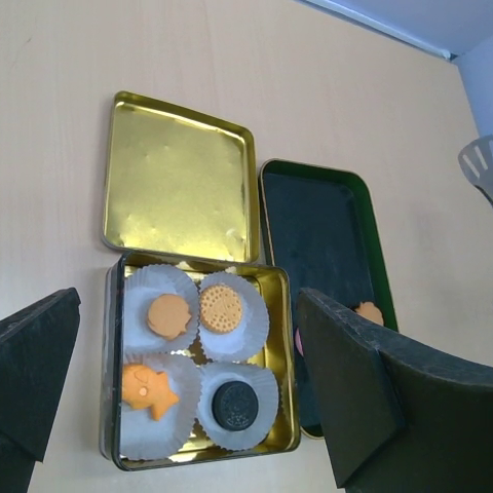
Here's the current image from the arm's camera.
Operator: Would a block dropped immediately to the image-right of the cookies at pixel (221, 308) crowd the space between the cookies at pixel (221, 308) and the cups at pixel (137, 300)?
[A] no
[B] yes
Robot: A
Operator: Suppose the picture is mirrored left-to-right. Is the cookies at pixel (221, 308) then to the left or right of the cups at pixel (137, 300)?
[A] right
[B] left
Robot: B
